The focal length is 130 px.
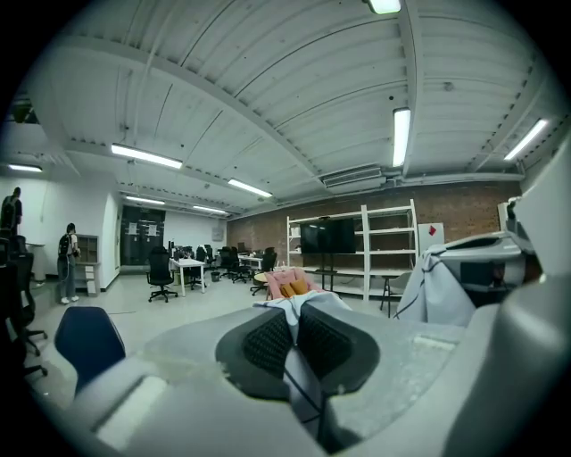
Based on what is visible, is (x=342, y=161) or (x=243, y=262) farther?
(x=243, y=262)

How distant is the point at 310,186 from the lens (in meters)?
3.527

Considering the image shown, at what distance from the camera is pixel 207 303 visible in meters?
2.308

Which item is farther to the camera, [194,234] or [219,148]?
[194,234]

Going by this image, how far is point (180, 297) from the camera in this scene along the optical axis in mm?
2312

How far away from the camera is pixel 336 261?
329.2 centimetres

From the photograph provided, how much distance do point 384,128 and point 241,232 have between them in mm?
5454

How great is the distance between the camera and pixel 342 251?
256.6 cm

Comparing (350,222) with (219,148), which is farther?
(350,222)

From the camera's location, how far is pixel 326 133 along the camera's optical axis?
1728mm

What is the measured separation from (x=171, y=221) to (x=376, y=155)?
6.227 meters

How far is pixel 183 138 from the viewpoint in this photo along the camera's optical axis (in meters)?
1.533

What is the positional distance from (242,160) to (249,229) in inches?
130.99

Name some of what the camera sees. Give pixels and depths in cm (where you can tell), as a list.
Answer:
- brick wall (455,205)
- ribbed ceiling (294,80)
- dark screen (327,236): 276.8 cm

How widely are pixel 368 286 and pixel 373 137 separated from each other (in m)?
2.690

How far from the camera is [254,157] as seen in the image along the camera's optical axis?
2299 millimetres

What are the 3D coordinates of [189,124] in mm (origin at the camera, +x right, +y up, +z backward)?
(-1395, 1513, -1311)

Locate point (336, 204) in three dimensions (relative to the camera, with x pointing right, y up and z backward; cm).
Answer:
(126.2, 75.5, -346.8)
